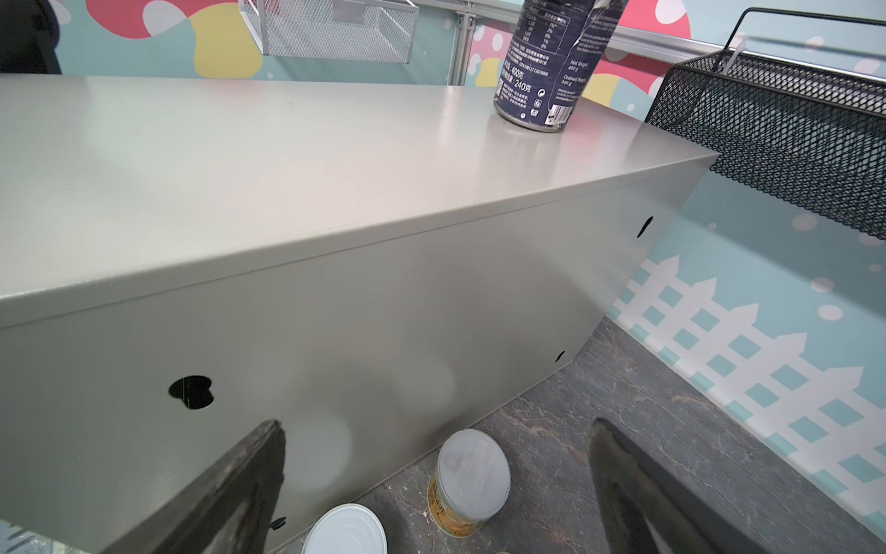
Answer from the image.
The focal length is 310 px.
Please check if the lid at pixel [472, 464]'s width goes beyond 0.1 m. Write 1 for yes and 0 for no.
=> 0
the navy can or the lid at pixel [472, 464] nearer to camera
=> the navy can
